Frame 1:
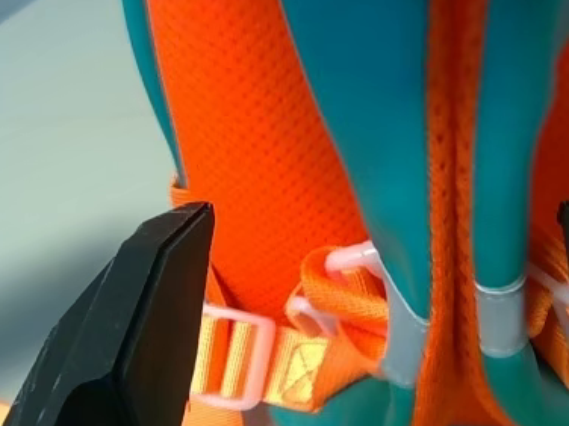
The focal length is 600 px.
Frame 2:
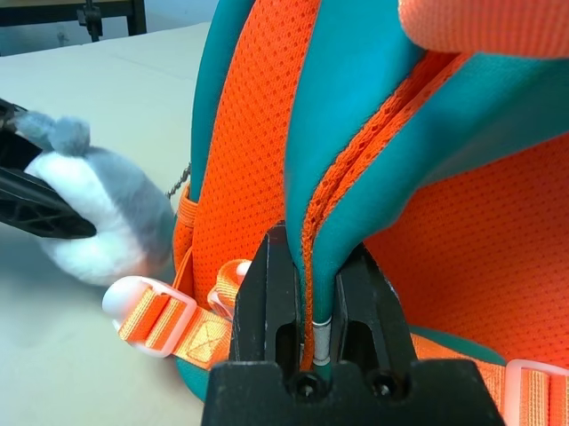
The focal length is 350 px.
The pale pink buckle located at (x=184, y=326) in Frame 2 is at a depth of 15 centimetres.
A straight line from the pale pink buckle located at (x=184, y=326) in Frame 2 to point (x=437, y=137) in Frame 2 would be 13 centimetres long.
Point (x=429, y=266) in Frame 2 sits 13 centimetres from the camera.
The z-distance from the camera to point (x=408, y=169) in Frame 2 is 7 centimetres.
